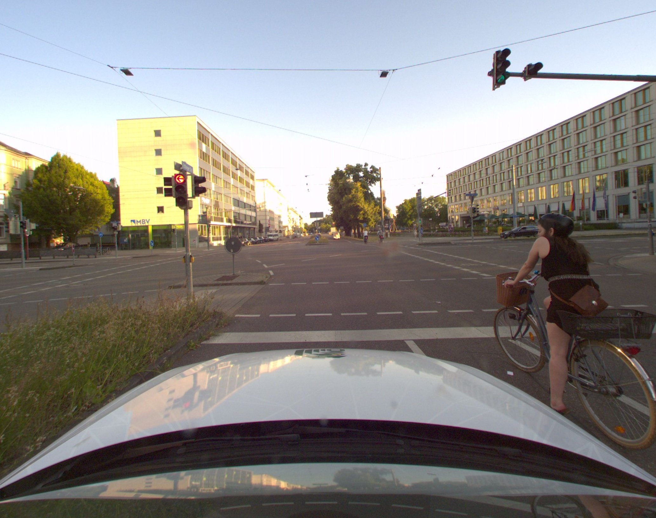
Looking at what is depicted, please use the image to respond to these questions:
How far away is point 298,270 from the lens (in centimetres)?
1318

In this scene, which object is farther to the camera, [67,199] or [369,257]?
[67,199]

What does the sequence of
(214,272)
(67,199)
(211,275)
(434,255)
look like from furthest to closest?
(67,199)
(434,255)
(214,272)
(211,275)

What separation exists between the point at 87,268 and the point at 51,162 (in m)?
39.3

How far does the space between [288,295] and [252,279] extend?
2799 mm

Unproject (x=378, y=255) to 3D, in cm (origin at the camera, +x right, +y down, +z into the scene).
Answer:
(308, -24, 1923)

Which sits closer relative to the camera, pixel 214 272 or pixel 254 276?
pixel 254 276

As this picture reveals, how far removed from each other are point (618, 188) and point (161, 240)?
7866cm

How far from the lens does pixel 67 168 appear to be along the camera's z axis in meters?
44.7

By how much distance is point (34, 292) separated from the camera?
11154mm

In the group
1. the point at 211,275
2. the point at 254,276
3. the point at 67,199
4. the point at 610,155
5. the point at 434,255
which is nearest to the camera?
the point at 254,276

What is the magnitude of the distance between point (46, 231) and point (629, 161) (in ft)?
329

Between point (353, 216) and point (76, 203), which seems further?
point (353, 216)

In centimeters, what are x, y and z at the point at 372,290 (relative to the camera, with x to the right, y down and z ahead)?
(118, 84, 851)

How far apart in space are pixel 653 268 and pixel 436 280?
8.38 m

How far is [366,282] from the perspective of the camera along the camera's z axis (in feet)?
31.8

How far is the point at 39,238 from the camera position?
49983mm

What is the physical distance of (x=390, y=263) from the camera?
15.2 m

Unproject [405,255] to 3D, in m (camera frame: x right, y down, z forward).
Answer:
(4.58, -0.23, 18.59)

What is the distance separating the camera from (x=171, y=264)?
18.7 m

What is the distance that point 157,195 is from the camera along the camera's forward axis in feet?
169

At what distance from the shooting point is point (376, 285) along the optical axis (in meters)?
9.20

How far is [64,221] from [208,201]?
21742 mm
